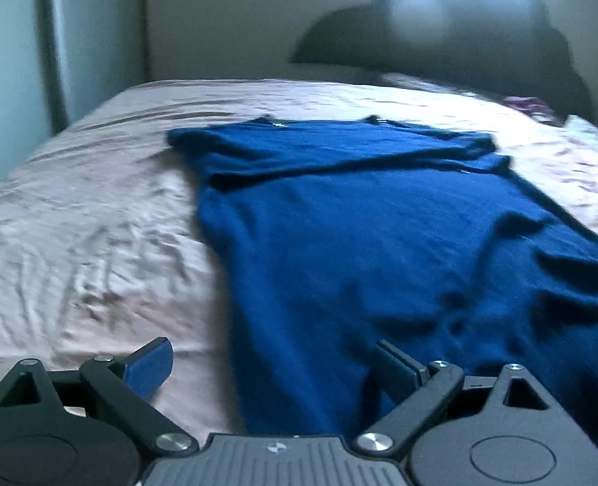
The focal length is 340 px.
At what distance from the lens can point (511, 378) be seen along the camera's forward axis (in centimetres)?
8.1

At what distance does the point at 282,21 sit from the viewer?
1.392m

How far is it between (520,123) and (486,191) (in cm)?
64.7

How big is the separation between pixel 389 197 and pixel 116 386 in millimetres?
272

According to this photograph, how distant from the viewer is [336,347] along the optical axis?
16.2 centimetres

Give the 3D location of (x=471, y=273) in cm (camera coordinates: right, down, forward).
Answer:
(11.8, 2.0, 21.2)

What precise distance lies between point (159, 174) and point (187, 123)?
0.186 m

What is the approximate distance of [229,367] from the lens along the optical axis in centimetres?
15.6

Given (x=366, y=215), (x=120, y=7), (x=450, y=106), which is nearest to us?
(x=366, y=215)

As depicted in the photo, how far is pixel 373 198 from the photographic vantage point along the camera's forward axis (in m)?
0.296

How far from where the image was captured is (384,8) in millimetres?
1352

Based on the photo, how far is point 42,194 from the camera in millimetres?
277

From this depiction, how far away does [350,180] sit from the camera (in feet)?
1.060

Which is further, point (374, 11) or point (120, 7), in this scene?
point (374, 11)

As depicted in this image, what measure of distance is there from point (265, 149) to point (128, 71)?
1364 millimetres

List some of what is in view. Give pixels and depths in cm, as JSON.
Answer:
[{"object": "pale pink bed sheet", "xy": [72, 238], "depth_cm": 21.9}, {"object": "dark blue T-shirt", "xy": [372, 238], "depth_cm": 24.3}, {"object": "dark headboard", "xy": [441, 45], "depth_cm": 144.3}]

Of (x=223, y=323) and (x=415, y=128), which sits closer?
(x=223, y=323)

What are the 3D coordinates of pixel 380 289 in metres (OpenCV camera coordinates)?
(0.048, 0.027, 0.197)
